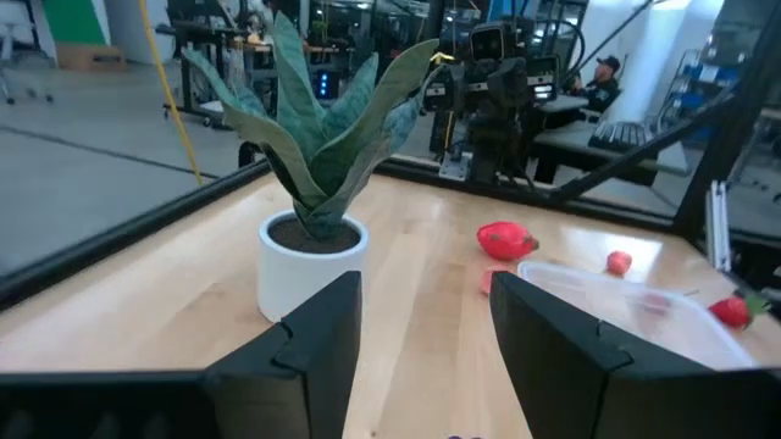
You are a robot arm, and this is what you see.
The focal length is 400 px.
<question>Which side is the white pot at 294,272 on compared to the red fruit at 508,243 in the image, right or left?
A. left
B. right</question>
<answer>A</answer>
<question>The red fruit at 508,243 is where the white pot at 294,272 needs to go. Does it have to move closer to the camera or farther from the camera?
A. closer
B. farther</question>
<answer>B</answer>
